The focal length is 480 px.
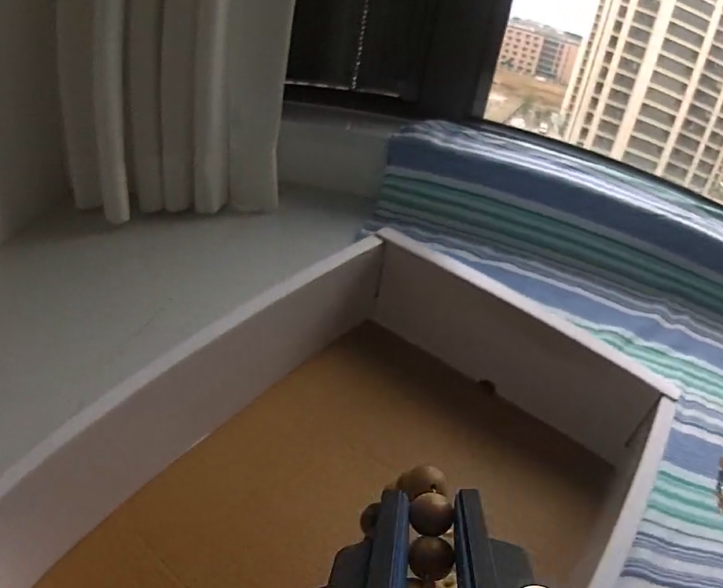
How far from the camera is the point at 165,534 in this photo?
0.301 m

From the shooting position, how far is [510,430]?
0.407m

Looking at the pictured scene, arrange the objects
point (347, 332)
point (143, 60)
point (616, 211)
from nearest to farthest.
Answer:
point (347, 332), point (143, 60), point (616, 211)

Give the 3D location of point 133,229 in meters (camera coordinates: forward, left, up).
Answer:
(0.649, 0.330, 0.105)

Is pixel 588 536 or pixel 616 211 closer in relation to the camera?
pixel 588 536

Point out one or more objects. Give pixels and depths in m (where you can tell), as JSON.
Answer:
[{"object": "white open box", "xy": [509, 332], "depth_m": 0.410}, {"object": "white curtain", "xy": [163, 34], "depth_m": 0.536}, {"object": "brown wooden bead bracelet", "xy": [431, 511]}]

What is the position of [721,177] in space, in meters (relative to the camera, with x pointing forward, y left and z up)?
(0.682, -0.628, 0.245)

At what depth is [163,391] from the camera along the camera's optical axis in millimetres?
314

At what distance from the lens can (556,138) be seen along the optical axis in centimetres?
75.8

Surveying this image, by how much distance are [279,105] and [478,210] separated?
32.0 centimetres

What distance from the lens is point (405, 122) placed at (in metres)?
0.735

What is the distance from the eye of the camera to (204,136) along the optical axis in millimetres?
617

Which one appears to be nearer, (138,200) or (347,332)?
(347,332)

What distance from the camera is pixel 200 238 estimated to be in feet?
2.079

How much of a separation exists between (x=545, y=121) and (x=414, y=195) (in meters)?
0.274

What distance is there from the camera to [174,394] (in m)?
0.325

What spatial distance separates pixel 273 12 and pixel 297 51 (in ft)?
0.833

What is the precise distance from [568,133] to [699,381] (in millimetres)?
467
